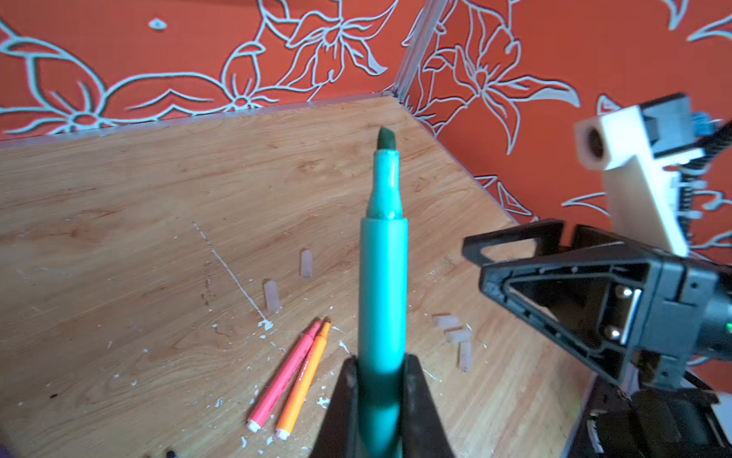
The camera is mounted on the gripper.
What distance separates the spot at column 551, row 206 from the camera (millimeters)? about 649 millimeters
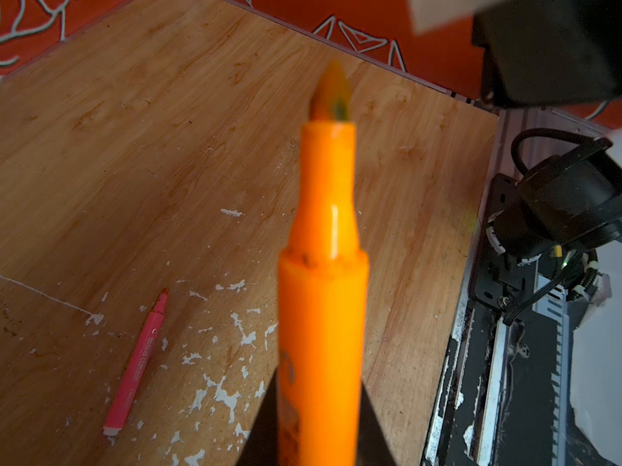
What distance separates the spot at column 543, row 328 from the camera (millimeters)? about 346 millimeters
